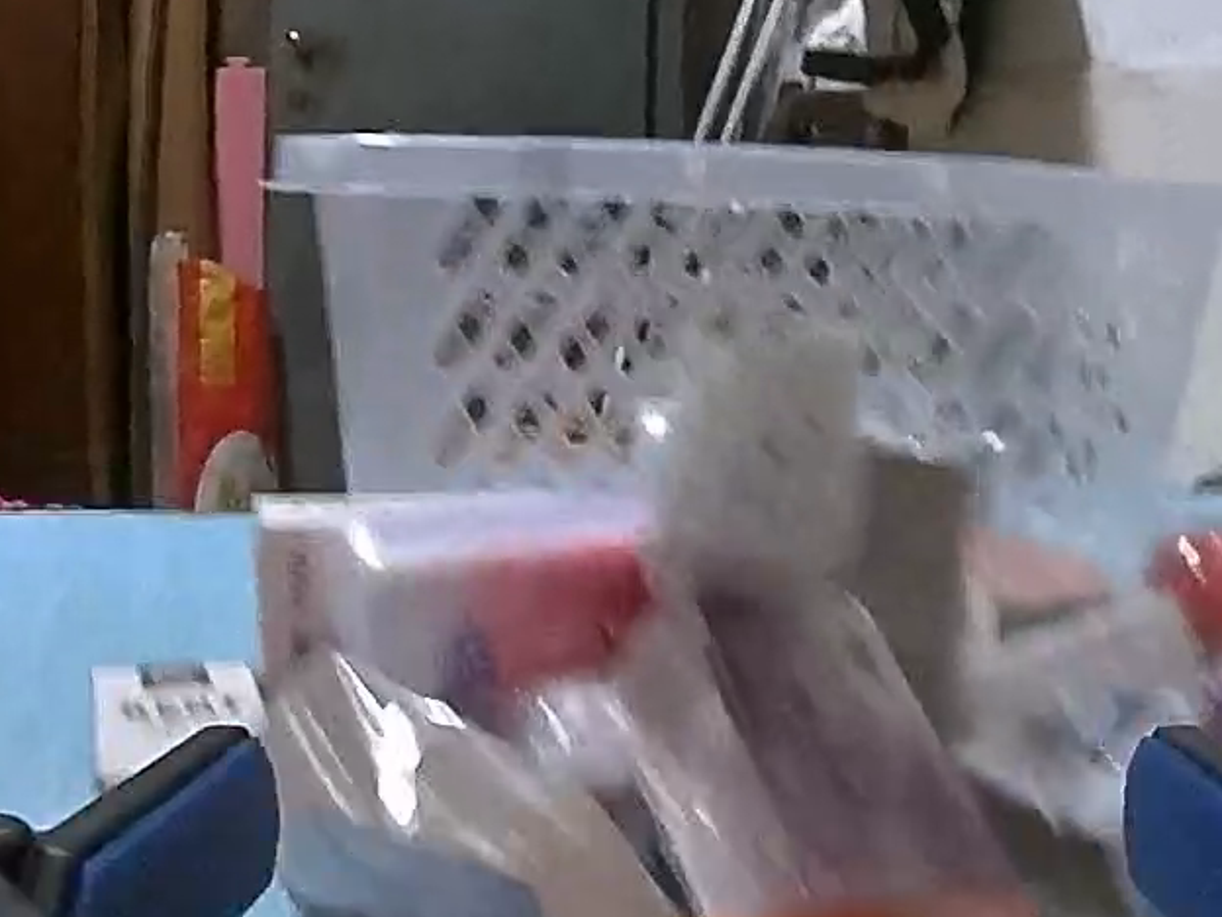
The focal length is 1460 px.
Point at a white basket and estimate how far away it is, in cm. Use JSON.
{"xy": [517, 290], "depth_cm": 37.7}
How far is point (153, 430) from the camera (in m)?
2.505
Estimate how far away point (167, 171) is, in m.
2.556
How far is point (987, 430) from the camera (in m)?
0.406
